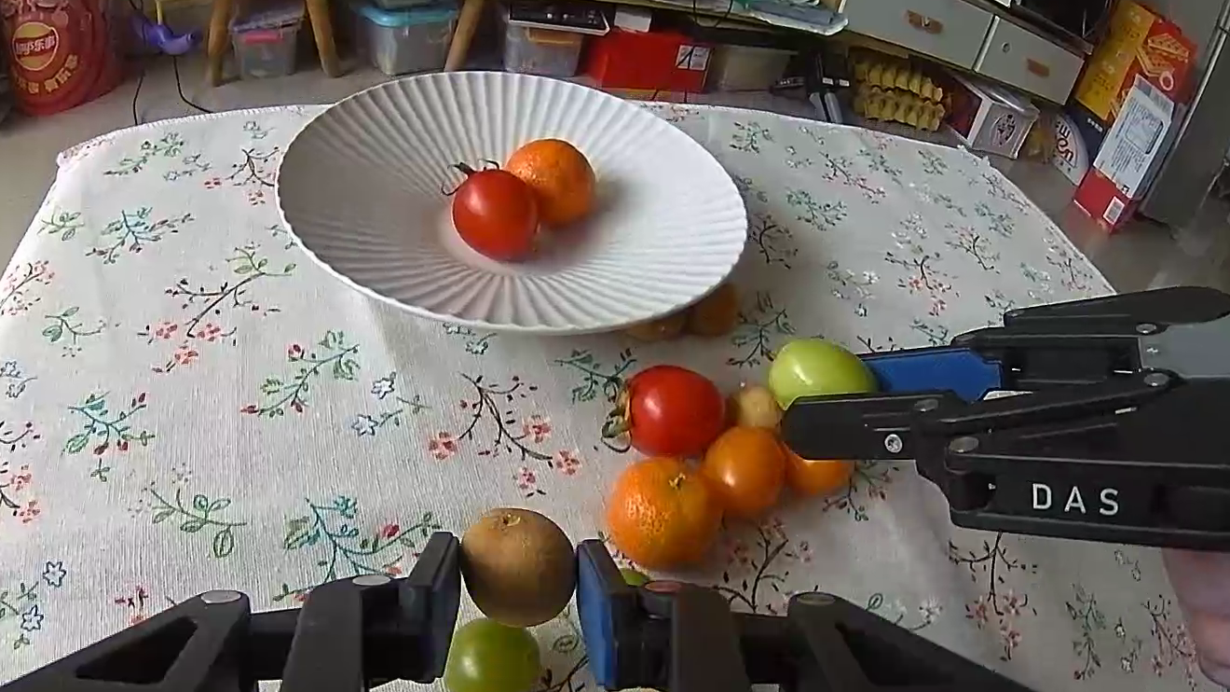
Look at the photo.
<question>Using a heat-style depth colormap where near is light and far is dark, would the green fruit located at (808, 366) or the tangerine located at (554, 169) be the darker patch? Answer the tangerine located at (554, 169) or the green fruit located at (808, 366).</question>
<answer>The tangerine</answer>
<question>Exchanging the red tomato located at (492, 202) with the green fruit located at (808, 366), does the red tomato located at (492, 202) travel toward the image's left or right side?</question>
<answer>Right</answer>
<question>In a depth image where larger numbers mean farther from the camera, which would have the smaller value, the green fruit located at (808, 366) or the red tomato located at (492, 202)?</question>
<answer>The green fruit</answer>
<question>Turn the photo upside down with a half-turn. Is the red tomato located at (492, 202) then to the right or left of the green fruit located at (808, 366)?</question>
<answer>Right</answer>
